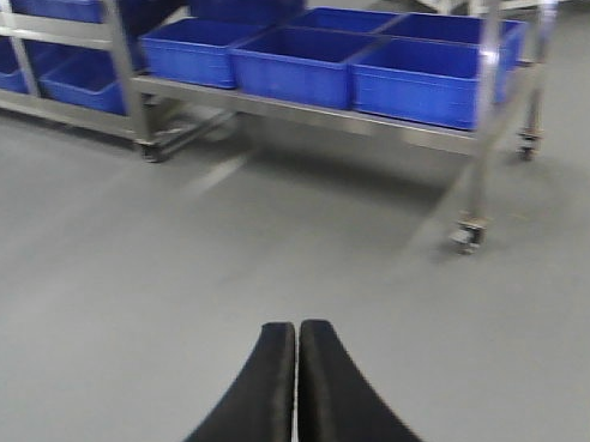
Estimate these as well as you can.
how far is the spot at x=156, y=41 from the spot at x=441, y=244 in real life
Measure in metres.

1.34m.

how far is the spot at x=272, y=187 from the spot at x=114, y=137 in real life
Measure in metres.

0.99m.

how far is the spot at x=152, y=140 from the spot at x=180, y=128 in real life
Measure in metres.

0.27m.

